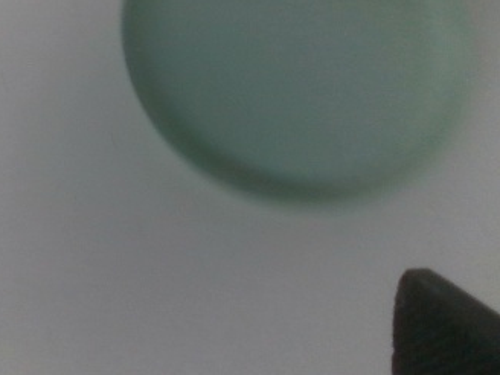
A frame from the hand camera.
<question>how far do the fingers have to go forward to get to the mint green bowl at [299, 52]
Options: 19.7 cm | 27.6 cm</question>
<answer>27.6 cm</answer>
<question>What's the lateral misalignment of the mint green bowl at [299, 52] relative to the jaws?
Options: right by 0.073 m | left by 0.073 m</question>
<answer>right by 0.073 m</answer>
